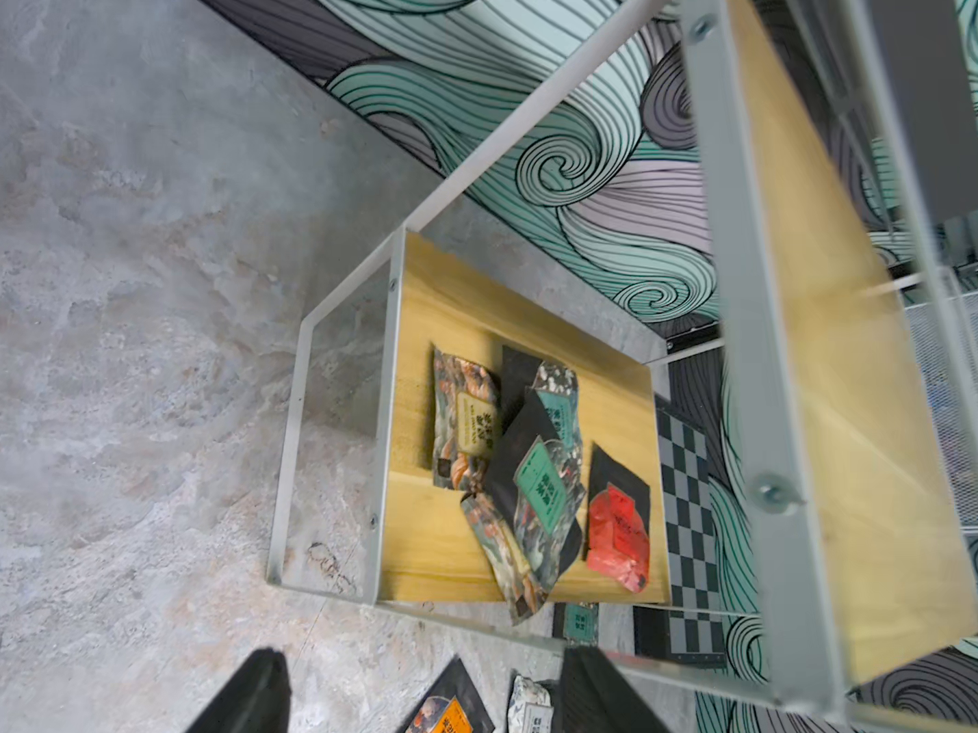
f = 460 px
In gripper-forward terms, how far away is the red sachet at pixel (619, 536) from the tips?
0.198 m
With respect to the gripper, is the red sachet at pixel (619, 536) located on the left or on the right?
right
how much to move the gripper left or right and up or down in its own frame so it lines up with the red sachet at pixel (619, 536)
0.141 m right / 0.141 m down
